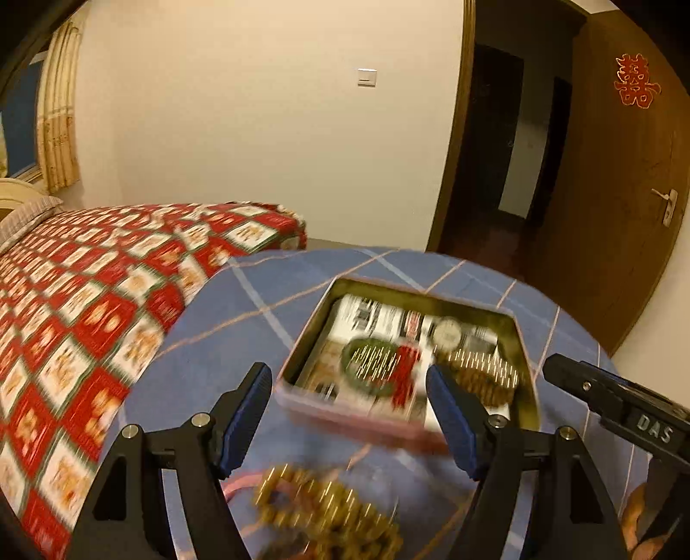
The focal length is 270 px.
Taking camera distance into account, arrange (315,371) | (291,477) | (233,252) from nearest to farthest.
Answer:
1. (291,477)
2. (315,371)
3. (233,252)

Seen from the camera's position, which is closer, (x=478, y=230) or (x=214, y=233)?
(x=214, y=233)

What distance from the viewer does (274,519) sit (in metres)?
0.12

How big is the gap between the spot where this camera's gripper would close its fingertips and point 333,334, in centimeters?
13.5

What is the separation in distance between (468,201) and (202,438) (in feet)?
10.36

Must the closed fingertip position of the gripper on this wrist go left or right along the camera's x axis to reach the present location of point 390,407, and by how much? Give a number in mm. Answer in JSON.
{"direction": "right", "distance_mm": 35}

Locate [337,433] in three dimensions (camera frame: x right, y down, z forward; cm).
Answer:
(-0.7, 10.2, 18.0)

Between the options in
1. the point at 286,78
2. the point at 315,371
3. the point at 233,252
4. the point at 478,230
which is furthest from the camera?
the point at 478,230

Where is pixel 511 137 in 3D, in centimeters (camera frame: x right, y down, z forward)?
(179.2, -174.8, 209.5)

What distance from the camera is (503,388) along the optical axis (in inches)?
7.59

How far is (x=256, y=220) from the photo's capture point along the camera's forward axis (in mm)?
494

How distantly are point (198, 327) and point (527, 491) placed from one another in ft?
1.12

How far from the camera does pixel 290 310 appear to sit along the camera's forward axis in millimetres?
284

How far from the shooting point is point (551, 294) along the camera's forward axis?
1.24m

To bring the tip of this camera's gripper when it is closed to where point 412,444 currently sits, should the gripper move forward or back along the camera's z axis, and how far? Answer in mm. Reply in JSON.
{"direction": "forward", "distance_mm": 30}

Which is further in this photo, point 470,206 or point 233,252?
point 470,206

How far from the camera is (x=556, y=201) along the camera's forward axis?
1.21 meters

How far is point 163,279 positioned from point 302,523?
336mm

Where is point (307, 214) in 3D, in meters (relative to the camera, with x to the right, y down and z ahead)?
(-0.226, -0.465, 1.430)

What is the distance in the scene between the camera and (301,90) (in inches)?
39.90

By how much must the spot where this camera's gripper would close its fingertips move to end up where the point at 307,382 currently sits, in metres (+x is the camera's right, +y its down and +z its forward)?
(-0.034, 0.038, 0.085)

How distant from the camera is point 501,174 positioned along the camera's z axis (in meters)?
2.39

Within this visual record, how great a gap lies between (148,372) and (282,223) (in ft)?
1.29

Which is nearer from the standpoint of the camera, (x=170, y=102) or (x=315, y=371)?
(x=315, y=371)

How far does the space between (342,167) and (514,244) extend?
1933 millimetres

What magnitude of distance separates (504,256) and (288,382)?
7.330 ft

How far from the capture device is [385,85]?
0.95m
